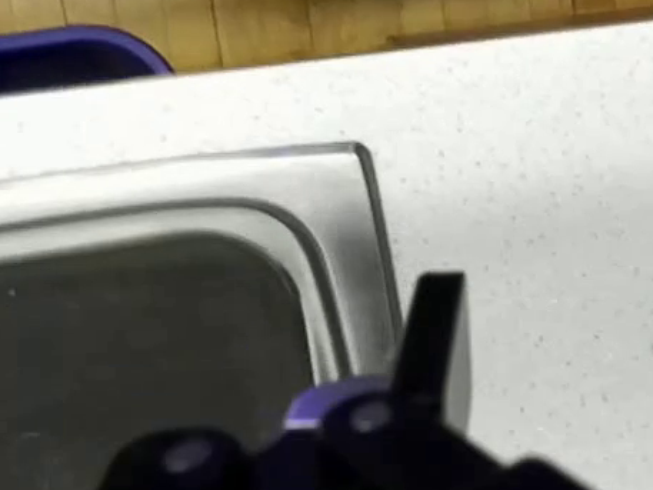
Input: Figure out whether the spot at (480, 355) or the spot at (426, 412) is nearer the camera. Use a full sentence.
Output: Depth-wise, of the spot at (426, 412) and the spot at (480, 355), the nearer is the spot at (426, 412).
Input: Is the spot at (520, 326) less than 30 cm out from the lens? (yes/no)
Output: No
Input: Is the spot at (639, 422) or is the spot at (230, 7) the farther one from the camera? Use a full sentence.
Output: Ranking the spot at (639, 422) and the spot at (230, 7) by depth, the farther comes out as the spot at (230, 7).
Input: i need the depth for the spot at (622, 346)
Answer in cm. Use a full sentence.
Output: Seen from the camera, the spot at (622, 346) lies at a depth of 56.8 cm.
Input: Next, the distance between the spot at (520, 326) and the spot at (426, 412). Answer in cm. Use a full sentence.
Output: The spot at (520, 326) and the spot at (426, 412) sit about 46.1 cm from each other.
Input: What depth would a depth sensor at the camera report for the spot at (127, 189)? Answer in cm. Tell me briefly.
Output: The spot at (127, 189) is at a depth of 54.6 cm.
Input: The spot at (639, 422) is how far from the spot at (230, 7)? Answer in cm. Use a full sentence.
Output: A string stretched from the spot at (230, 7) to the spot at (639, 422) would measure 93.2 cm.
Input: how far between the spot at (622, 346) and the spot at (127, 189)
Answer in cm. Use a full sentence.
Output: The spot at (622, 346) and the spot at (127, 189) are 27.3 cm apart.
